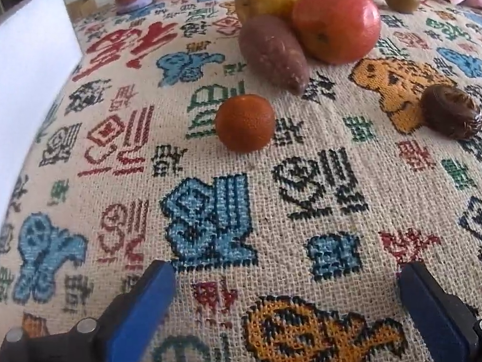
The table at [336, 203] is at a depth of 5 inches.
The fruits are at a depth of 7 inches.
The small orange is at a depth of 5 inches.
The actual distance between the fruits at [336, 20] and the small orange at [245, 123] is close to 4 inches.
